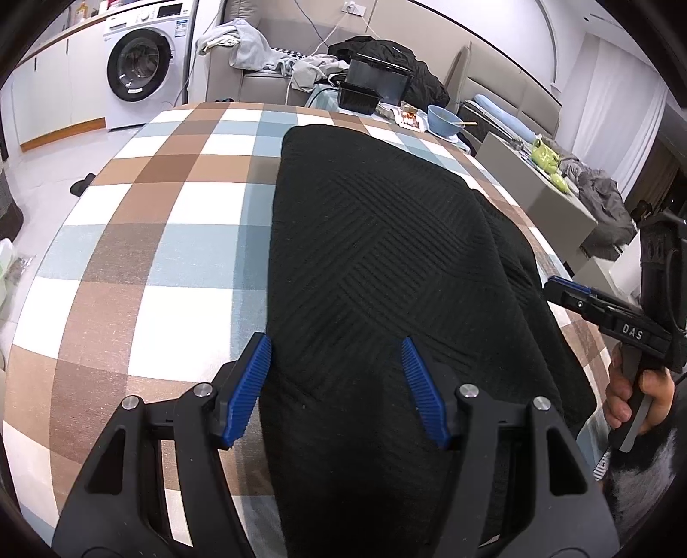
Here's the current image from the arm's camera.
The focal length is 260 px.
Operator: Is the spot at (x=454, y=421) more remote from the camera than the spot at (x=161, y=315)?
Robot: No.
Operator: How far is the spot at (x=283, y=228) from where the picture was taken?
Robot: 7.5 inches.
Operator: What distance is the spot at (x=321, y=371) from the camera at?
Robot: 5.4 inches.
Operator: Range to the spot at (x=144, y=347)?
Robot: 5.7 inches.
